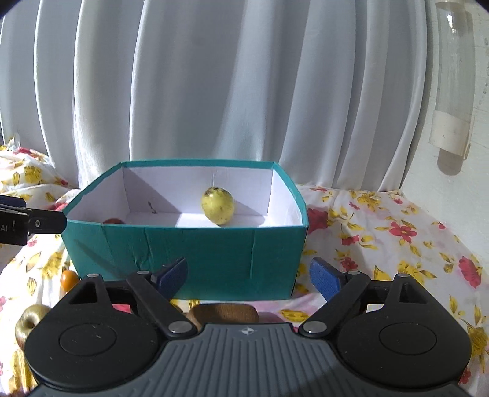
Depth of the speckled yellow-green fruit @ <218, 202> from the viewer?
Roughly 13.9 inches from the viewpoint.
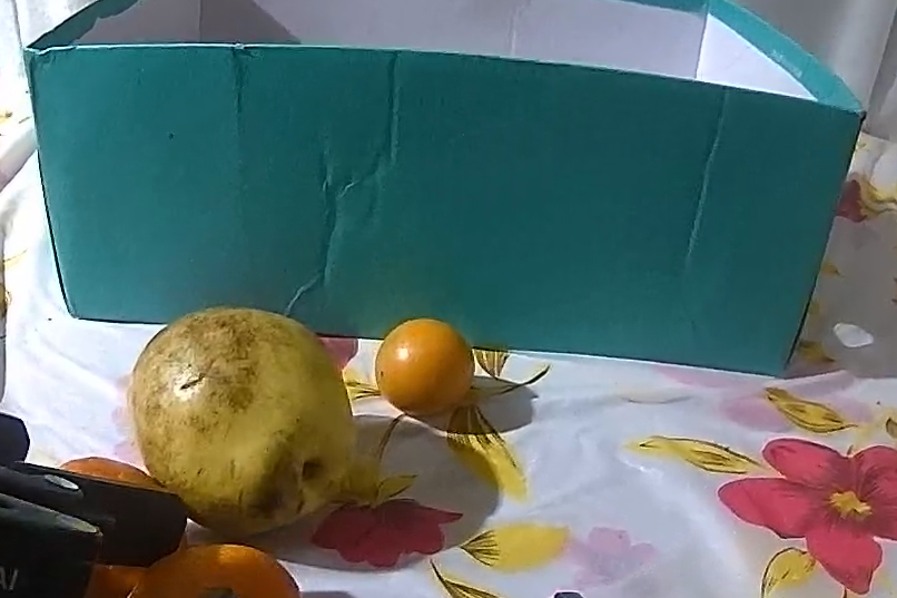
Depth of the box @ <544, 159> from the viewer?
Roughly 9.7 inches from the viewpoint.
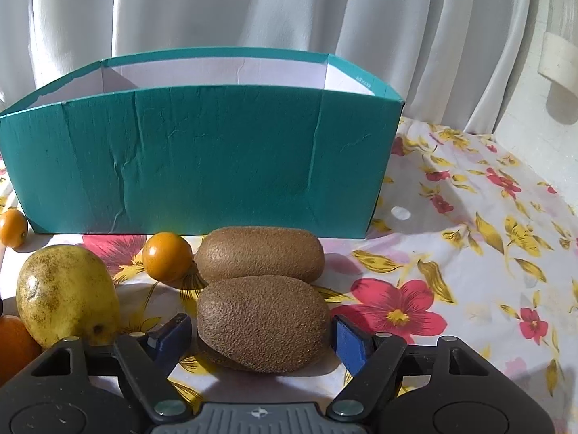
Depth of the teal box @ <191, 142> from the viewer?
Roughly 6.3 inches from the viewpoint.
